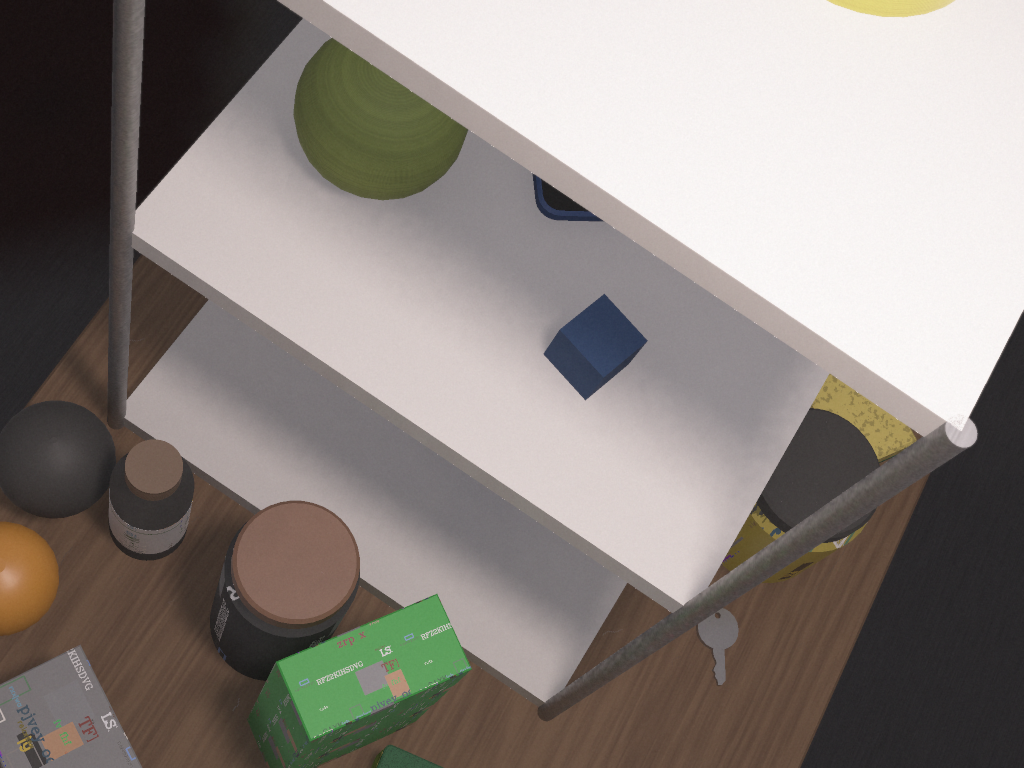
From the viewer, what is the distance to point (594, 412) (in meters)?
0.739

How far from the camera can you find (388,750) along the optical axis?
88.3 cm

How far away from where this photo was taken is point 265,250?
0.729m

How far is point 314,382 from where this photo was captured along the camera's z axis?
3.199 feet

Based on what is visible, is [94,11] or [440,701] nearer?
[440,701]

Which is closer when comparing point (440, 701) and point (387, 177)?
point (387, 177)

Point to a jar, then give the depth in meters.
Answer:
[283,586], 0.795 meters

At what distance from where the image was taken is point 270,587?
2.603ft

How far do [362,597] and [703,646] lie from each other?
21.5cm

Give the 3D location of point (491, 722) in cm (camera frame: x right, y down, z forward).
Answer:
(-1.2, 20.0, 94.0)

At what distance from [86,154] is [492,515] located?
96.1 centimetres

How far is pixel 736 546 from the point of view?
97.5cm

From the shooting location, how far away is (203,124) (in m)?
1.796

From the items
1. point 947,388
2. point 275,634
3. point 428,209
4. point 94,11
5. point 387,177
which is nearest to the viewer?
point 947,388

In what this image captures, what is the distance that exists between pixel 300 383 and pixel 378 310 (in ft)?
0.828

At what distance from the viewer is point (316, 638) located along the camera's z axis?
0.826m

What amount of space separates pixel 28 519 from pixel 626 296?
0.387 meters

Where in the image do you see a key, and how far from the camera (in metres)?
(718,639), 0.989 metres

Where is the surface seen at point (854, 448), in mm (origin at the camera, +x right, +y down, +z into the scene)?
(204, 38, 949)
